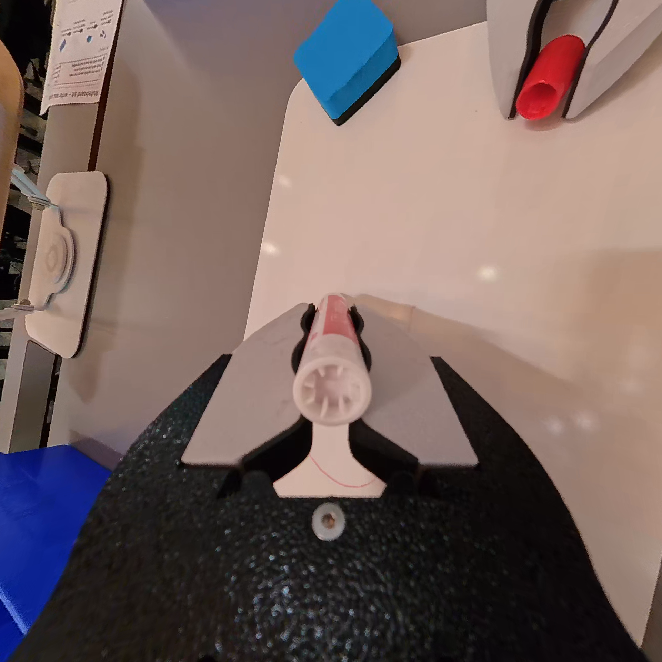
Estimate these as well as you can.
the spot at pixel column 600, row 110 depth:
123 mm
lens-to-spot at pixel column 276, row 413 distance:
73 mm
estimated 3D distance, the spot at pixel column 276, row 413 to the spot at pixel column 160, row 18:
445 mm
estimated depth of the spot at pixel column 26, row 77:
1585 mm
